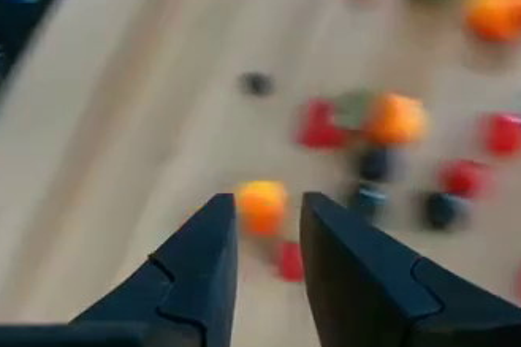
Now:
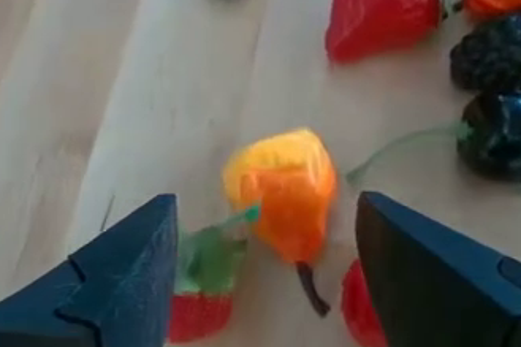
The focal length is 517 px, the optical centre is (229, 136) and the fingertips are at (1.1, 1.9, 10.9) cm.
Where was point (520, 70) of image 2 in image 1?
[379, 174]
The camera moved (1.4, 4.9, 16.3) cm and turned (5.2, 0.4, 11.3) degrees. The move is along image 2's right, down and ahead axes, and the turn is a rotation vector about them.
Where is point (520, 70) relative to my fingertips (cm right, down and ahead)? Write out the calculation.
Match in image 1: (379, 174)
Lens distortion: small
Without the rotation = (379, 174) rotated by (-5.2, -0.4, -11.3) degrees = (386, 191)
Disparity in x = 386 − 520 = -134 px
Pixels from centre = 386 − 229 = 157 px
Depth = (focal length × move right − pixels from centre × move ahead) / disparity = (517 × 1.4 − 157 × 16.3) / (-134) = (723.8 − 2559.1) / (-134) = -1835.3 / (-134) = 13.7 cm
Right of the camera = (x − centre x) × depth / focal length = (520 − 229) × 13.7 / 517 = 7.7 cm
Down from the camera = (y − centre y) × depth / focal length = (70 − 136) × 13.7 / 517 = -1.7 cm
Offset = (right, down, depth) − fingertips = (7.7, -1.7, 13.7) − (1.1, 1.9, 10.9) = (6.6, -3.6, 2.8) cm
Is that point where the fingertips would close? no
